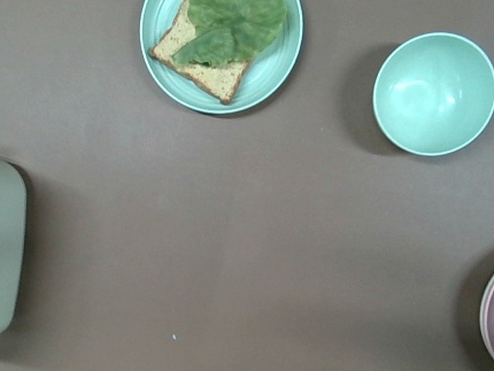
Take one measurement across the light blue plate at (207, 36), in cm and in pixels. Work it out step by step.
Actual size ≈ 19.7 cm
Edge pixels: (140, 36), (301, 36)
Size in the image = 301 - 140 = 161 px
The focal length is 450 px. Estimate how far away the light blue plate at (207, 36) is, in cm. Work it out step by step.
Depth = focal length · actual size / size in the image = 450 · 19.7 / 161 = 55.1 cm
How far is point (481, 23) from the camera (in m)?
0.530
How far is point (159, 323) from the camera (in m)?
0.618
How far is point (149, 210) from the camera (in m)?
0.598
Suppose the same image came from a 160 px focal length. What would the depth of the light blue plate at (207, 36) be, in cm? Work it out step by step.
Depth = focal length · actual size / size in the image = 160 · 19.7 / 161 = 19.6 cm
